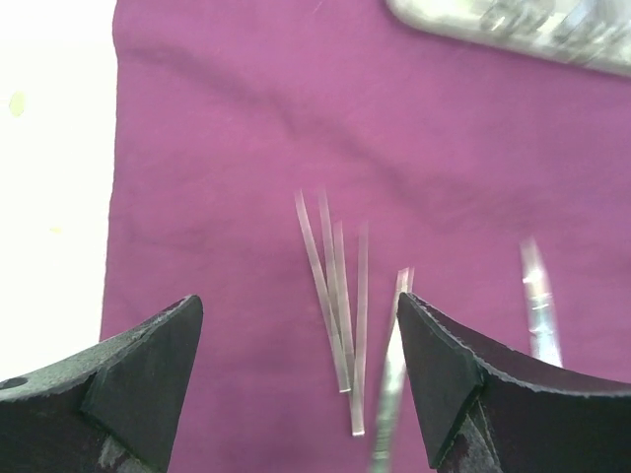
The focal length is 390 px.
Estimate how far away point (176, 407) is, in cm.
12.0
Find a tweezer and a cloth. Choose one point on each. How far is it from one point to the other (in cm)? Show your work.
Tweezer: pixel (542, 319), depth ≈ 25.4 cm
Cloth: pixel (467, 150), depth ≈ 27.1 cm
Difference in the image plane ≈ 12.5 cm
Depth difference = 27.1 − 25.4 = 1.7 cm
Distance = √(difference in the image plane² + depth difference²) = √(12.5² + 1.7²) = 12.6 cm
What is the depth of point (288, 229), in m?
0.250
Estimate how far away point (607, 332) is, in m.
0.258
